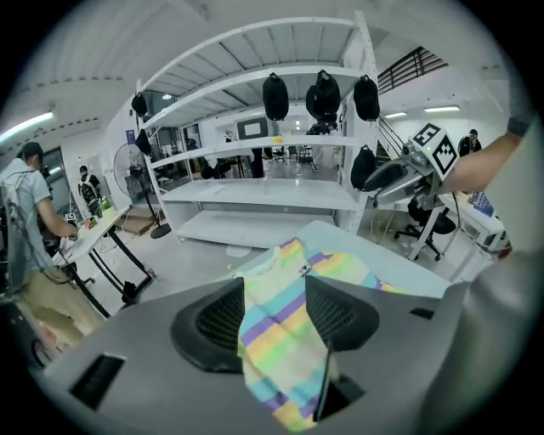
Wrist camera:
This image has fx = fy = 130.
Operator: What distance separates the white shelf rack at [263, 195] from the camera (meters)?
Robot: I'd estimate 0.967 meters.
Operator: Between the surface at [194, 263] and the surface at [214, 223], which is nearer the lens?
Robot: The nearer one is the surface at [194, 263].
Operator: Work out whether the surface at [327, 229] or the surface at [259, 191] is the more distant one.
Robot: I'd go with the surface at [259, 191].
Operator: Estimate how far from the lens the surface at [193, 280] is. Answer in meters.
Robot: Maybe 0.995 meters.
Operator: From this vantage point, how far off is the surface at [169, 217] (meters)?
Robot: Its depth is about 1.309 meters.
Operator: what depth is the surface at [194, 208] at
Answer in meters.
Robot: 1.893 meters from the camera.
